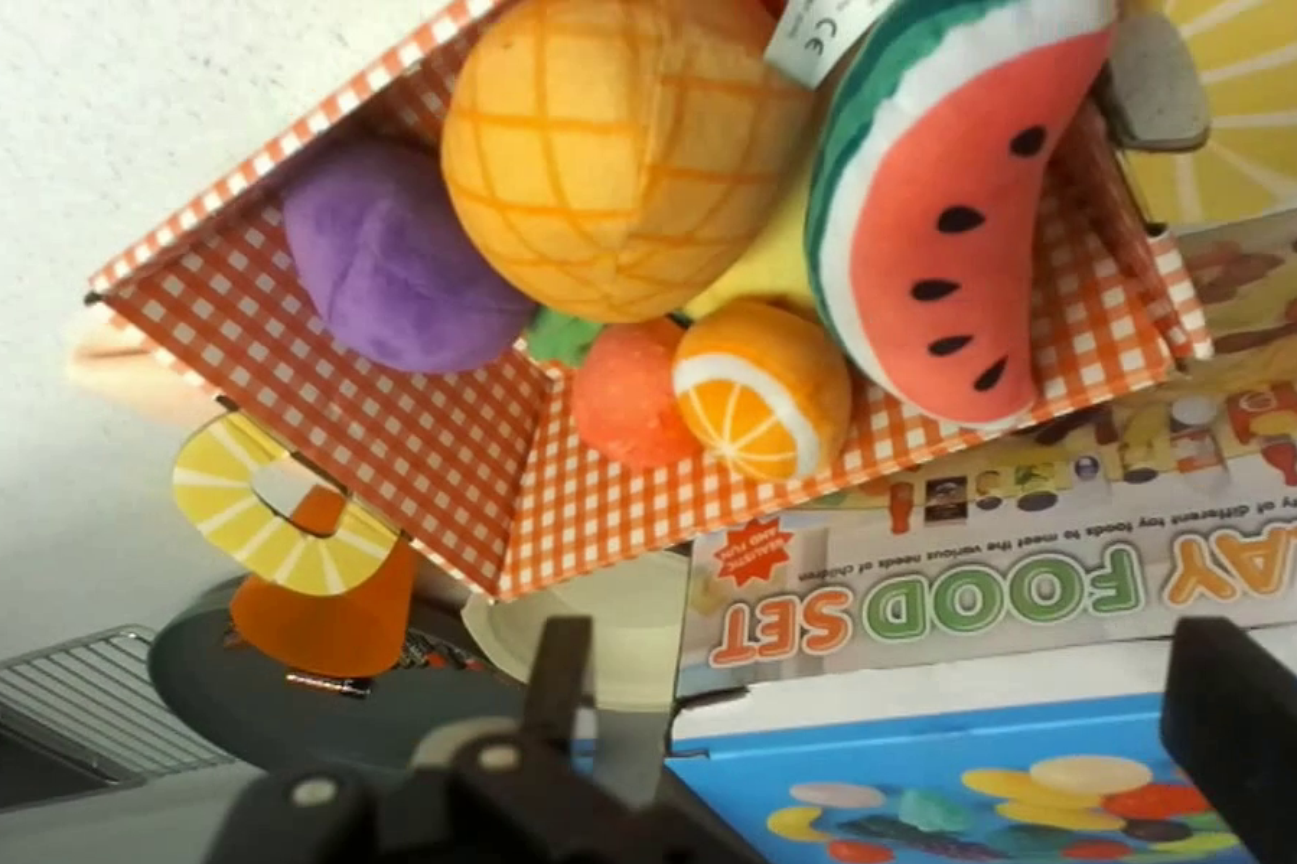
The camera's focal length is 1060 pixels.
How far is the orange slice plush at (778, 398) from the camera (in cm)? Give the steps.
Actual span: about 5.4 cm
Edge pixels: (675, 361), (847, 424)
Span in the image = sqrt((847 - 675)^2 + (424 - 361)^2) = 183 px
Distance from the camera = focal length * actual span / span in the image = 1060 * 5.4 / 183 = 31.3 cm
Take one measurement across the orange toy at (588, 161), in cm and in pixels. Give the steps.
Actual span: about 8.2 cm
Edge pixels: (443, 161), (794, 161)
Span in the image = 794 - 443 = 351 px
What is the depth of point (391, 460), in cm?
36.8
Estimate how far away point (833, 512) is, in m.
0.35
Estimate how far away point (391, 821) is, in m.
0.11
